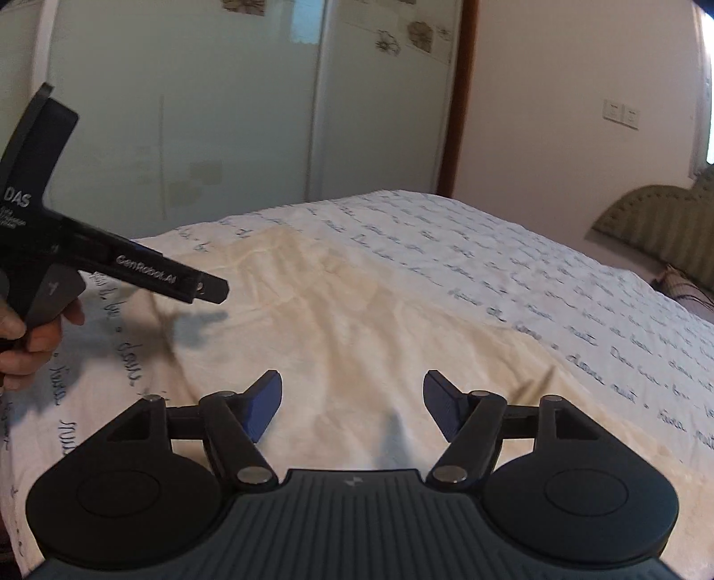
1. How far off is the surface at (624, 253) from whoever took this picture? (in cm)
107.6
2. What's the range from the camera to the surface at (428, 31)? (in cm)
107.3
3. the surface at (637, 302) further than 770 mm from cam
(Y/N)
N.
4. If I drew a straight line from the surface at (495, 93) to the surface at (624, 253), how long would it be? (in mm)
949
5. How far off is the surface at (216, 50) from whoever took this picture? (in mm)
594
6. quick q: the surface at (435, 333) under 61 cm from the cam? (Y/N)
Y.
